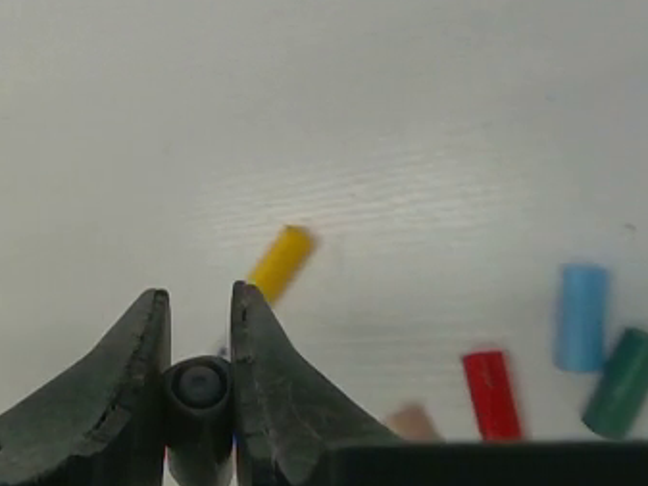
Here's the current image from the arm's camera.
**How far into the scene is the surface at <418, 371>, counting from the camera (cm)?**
25 cm

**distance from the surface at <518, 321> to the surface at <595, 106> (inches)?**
3 in

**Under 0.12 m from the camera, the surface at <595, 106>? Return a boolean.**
False

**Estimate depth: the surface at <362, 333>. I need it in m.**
0.26 m

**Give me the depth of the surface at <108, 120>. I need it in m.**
0.31 m

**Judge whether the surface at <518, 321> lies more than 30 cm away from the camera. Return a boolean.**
False

